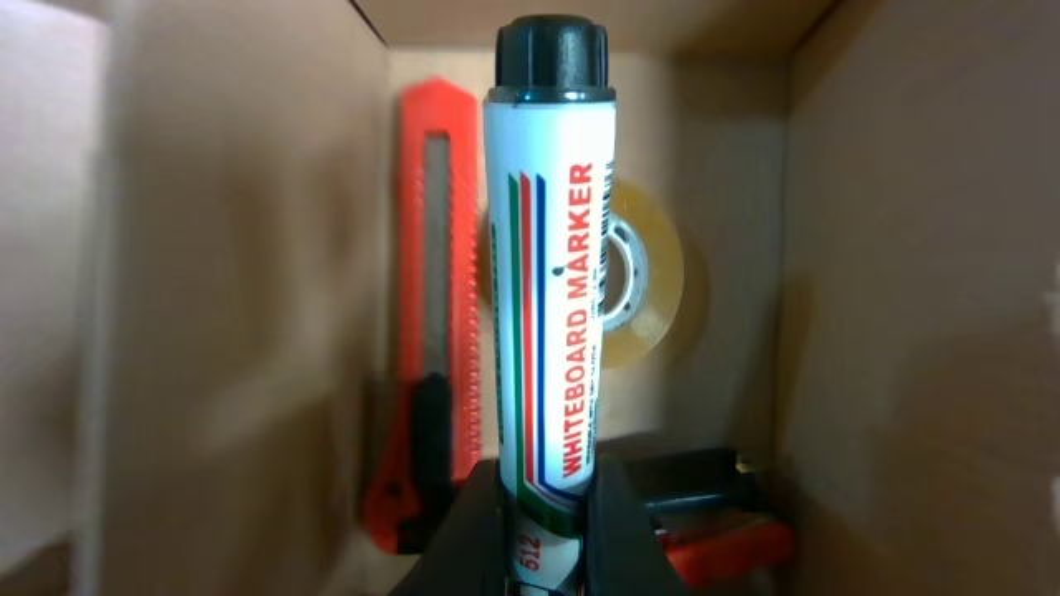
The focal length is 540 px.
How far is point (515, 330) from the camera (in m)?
0.072
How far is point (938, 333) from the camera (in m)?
0.098
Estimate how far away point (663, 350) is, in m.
0.169
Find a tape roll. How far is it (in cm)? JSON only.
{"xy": [646, 257], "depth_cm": 16.3}
